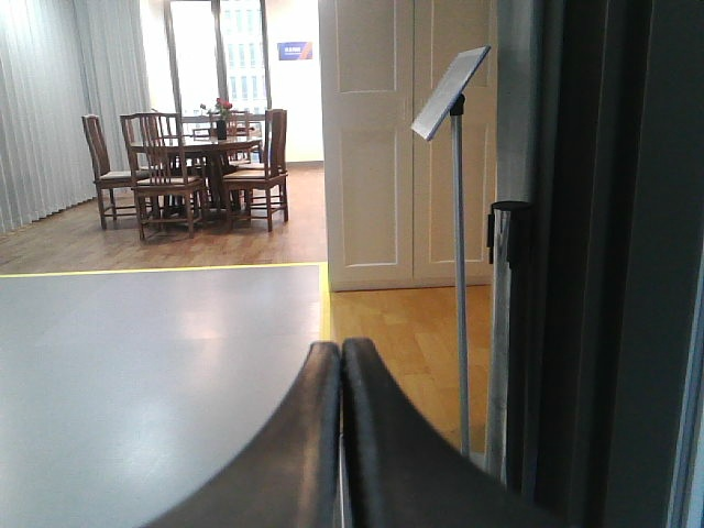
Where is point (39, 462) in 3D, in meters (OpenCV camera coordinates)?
(-0.950, 0.689, 1.708)

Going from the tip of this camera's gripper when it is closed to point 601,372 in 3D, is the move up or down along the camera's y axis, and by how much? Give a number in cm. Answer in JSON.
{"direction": "down", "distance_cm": 6.2}

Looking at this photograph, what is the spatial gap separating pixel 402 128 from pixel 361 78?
0.325 metres

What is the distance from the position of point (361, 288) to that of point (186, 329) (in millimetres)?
968

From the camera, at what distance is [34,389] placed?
2180 mm

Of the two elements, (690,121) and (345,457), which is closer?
(345,457)

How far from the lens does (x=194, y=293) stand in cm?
320.6

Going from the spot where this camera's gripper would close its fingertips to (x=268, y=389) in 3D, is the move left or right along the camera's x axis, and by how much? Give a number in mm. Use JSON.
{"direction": "left", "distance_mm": 271}

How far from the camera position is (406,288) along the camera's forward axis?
3030 mm

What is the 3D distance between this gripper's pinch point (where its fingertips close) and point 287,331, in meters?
2.461

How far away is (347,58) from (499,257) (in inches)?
80.29

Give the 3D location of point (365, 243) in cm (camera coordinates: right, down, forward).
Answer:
(13.5, 0.3, 298.3)

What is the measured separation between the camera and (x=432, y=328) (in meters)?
2.497

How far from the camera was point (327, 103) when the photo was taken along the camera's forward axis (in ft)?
9.026

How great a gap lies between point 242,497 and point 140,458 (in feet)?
6.079

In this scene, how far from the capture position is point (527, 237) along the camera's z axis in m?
0.914

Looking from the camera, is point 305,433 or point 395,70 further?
point 395,70

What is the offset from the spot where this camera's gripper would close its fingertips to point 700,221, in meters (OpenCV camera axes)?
(0.244, -0.045, 0.250)

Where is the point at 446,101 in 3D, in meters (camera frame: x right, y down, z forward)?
(0.204, -0.276, 1.055)

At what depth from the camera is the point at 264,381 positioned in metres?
2.099

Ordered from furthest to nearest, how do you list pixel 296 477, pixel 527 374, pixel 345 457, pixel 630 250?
1. pixel 527 374
2. pixel 630 250
3. pixel 345 457
4. pixel 296 477

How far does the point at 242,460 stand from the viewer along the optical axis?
72 mm

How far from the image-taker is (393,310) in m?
2.739

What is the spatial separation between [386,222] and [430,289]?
44.4 centimetres

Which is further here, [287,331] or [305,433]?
[287,331]

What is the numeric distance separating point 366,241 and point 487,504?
2.922 metres

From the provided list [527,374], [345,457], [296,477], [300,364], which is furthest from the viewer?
[300,364]
